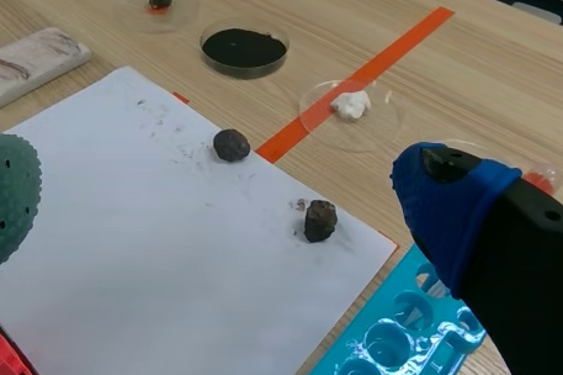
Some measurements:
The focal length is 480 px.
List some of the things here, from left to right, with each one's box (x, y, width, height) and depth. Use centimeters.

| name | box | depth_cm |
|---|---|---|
| black powder dish | [201, 19, 87, 60] | 49.2 |
| dark rock | [213, 130, 37, 32] | 38.0 |
| clear petri dish | [299, 80, 103, 73] | 42.2 |
| dark rock | [304, 200, 34, 43] | 33.1 |
| white rock | [331, 90, 40, 30] | 42.4 |
| clear petri dish | [439, 138, 124, 58] | 38.8 |

